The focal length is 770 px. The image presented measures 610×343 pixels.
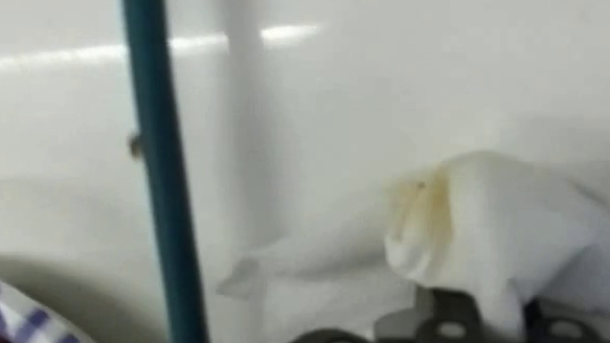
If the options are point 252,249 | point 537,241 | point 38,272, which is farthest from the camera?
point 38,272

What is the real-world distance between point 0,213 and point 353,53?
113 millimetres

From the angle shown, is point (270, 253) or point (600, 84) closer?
point (600, 84)

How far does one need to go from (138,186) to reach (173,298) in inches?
1.73

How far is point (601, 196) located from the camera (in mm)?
158

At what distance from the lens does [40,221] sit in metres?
0.210

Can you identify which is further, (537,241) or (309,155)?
(309,155)

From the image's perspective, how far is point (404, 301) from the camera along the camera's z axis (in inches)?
7.09

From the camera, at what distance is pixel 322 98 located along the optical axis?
171 mm

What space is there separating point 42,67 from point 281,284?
0.080 m

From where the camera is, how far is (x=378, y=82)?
166 mm

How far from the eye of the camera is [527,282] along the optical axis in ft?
0.468

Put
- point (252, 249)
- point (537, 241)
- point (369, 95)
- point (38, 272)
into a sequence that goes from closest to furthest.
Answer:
point (537, 241), point (369, 95), point (252, 249), point (38, 272)

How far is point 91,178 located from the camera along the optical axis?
0.655ft

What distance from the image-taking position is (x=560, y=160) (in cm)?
15.8

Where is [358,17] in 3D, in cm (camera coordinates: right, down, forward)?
(1.1, -3.2, 16.2)

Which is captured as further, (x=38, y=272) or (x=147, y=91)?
(x=38, y=272)

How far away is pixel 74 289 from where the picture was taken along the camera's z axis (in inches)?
8.47

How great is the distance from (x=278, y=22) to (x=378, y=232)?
2.01 inches

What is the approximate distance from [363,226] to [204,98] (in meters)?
0.047

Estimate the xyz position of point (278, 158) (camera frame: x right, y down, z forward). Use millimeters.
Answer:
(-6, -3, 180)

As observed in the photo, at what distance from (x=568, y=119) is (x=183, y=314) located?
0.291 ft

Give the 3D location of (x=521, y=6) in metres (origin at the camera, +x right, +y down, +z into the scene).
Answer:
(0.042, -0.032, 0.151)
